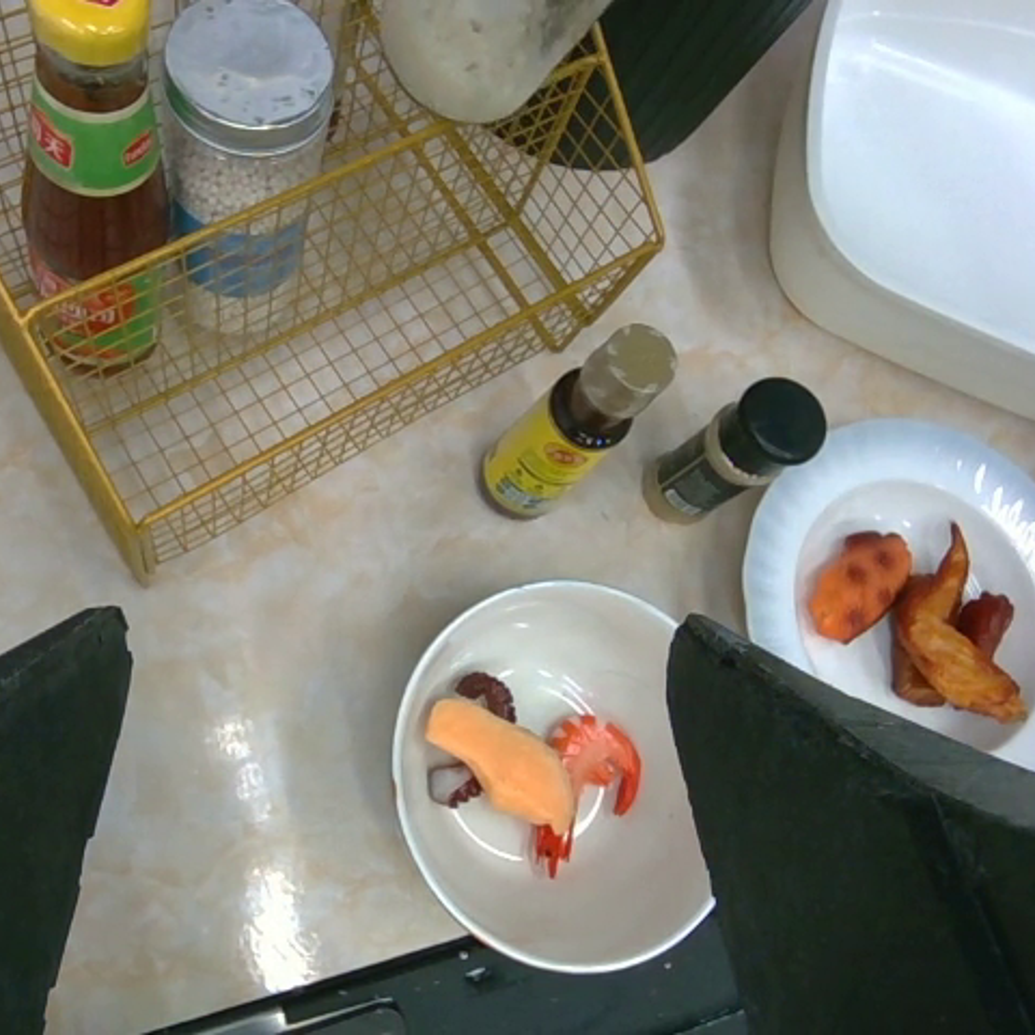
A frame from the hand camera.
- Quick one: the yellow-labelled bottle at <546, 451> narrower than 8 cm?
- yes
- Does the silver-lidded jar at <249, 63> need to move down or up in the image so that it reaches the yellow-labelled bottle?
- down
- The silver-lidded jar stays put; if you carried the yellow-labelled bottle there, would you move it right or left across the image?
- left
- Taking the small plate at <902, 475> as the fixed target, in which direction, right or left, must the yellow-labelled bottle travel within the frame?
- right
